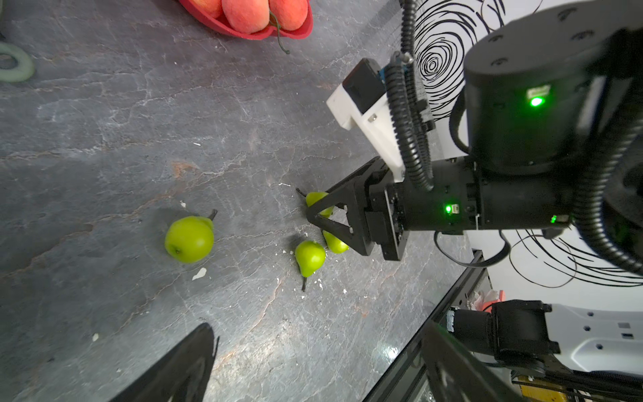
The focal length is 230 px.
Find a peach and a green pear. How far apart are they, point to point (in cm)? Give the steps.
Peach: at (246, 13), depth ≈ 19.7 cm
Green pear: at (309, 252), depth ≈ 22.4 cm
Offset across the image ≈ 20.8 cm
Depth offset = 22.4 − 19.7 = 2.7 cm
Straight-line distance = √(offset across the image² + depth offset²) = √(20.8² + 2.7²) = 21.0 cm
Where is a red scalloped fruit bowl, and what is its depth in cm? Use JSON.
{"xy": [219, 24], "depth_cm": 18.1}
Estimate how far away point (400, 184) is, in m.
0.187
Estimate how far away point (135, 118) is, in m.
0.175
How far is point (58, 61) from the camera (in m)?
0.154
